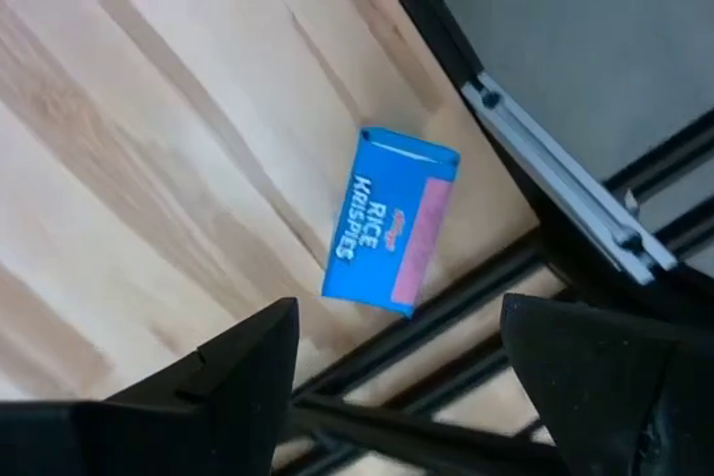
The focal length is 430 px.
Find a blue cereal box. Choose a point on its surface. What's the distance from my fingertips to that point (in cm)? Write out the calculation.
Where the fingertips would meet: pixel (399, 316), depth ≈ 11.0 cm
Blue cereal box: pixel (403, 167), depth ≈ 16.7 cm
Forward = object depth - fingertip depth = 16.7 - 11.0 = 5.7 cm
Right of the fingertips ≈ 0.7 cm
Down from the fingertips ≈ -4.8 cm
Total distance = √(forward² + right² + down²) = √(5.7² + 0.7² + (-4.8)²) = 7.5 cm
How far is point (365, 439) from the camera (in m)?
0.248
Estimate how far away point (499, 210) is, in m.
0.304
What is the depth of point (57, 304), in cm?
31.2
